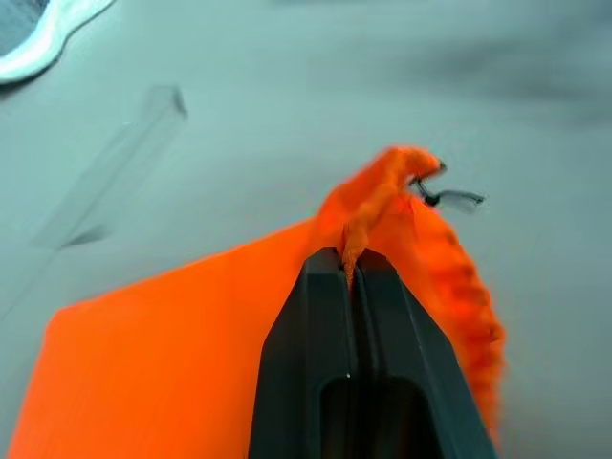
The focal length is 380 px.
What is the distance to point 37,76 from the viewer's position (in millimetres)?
374

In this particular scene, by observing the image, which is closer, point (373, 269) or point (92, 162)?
point (373, 269)

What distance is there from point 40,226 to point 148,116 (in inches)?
4.48

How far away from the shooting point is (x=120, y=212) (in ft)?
0.768

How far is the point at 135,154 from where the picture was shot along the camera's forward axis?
0.880 ft

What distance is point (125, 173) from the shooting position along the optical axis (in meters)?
0.257

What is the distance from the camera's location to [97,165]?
267 mm

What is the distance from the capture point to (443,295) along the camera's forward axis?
0.120 m

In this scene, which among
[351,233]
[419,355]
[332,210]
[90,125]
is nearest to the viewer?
[419,355]

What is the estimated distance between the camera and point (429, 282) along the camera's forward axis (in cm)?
11.7

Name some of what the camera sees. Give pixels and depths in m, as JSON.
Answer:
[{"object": "orange fabric", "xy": [368, 205], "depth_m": 0.097}]

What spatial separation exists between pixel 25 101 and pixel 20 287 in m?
0.227

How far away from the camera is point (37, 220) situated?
0.242 metres

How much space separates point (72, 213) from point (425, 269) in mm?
226

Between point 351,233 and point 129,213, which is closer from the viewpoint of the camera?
point 351,233

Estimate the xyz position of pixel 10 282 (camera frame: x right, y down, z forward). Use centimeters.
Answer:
(-17.0, 3.0, 21.3)

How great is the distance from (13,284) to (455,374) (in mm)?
244

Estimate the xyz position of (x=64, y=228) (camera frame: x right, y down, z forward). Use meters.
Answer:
(-0.152, -0.001, 0.233)
